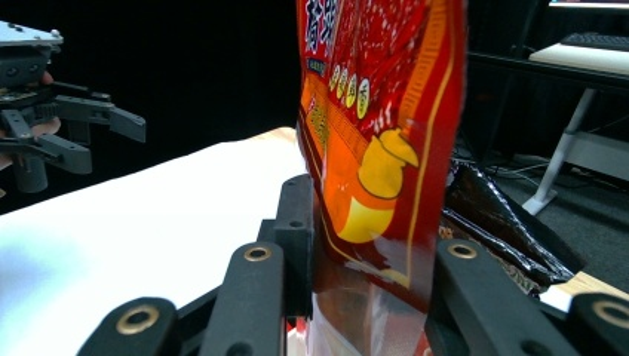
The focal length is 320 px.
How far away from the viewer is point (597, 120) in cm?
139.6

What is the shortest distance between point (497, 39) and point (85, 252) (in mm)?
1804

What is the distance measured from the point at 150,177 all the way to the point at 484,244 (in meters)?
0.558

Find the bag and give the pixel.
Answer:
(379,95)

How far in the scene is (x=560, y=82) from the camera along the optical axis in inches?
34.97

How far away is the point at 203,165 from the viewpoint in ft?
1.998

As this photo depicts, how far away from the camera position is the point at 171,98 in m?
1.215

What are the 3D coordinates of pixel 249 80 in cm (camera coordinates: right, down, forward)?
(-29.0, -44.0, 145.9)

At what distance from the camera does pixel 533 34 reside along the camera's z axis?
1.380 m

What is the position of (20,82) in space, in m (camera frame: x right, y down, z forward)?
(-0.260, -0.085, 0.283)

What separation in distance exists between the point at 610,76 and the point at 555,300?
76.2 cm

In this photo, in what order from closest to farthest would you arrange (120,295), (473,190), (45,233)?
1. (473,190)
2. (120,295)
3. (45,233)

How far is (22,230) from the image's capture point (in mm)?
453

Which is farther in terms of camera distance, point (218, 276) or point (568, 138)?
point (568, 138)

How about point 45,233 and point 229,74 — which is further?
point 229,74

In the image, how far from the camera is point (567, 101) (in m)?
1.661

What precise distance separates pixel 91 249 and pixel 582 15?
1868 mm

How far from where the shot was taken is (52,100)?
0.303 m
